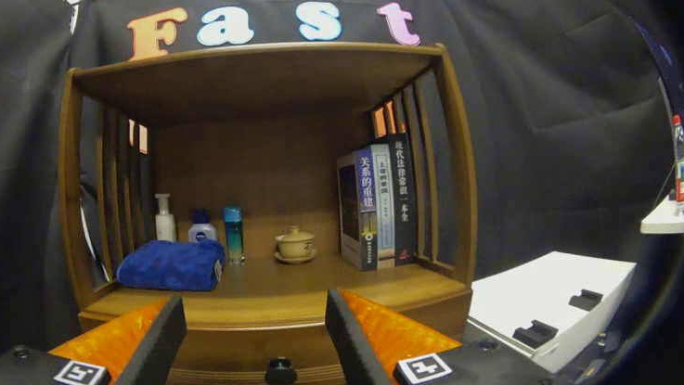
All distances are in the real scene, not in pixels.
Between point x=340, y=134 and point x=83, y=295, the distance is 27.1 inches.
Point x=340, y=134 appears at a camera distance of 30.2 inches.
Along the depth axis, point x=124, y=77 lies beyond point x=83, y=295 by 1.9 inches.
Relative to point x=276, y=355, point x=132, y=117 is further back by 7.6 inches.
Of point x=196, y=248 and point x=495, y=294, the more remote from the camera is point x=495, y=294.
